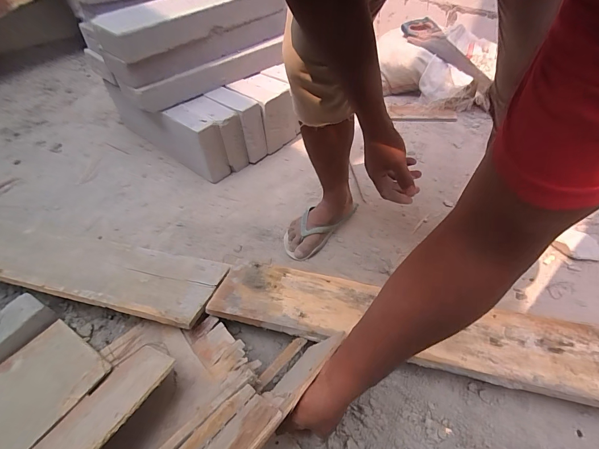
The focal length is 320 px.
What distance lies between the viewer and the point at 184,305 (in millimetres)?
646

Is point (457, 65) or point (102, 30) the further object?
point (457, 65)

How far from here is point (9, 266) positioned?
71.1 centimetres

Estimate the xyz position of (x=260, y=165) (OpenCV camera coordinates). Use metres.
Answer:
(-0.137, -0.205, 1.115)

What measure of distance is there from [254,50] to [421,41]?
677mm

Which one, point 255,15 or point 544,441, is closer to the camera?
point 544,441

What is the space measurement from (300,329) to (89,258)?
54.7cm

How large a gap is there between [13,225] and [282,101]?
2.936ft

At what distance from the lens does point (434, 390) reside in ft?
2.02

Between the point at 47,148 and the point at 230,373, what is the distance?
120.8 centimetres

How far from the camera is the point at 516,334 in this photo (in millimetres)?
627

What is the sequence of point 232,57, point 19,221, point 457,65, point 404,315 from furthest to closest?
point 457,65, point 232,57, point 19,221, point 404,315

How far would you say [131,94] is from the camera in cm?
103.9

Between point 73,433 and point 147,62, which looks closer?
point 73,433

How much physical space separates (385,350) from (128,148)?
120.3 centimetres

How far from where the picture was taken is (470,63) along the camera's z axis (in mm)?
1196

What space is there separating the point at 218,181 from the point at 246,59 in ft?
1.42

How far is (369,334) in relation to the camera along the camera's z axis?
1.200 feet

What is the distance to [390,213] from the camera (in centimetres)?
93.8

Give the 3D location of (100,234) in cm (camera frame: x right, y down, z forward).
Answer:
(-55.9, 2.8, 90.0)

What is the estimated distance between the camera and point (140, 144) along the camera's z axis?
1.21 m

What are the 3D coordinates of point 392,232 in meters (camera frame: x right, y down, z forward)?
(0.263, 0.023, 0.897)

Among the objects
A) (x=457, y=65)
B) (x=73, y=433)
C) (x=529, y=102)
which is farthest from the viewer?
(x=457, y=65)
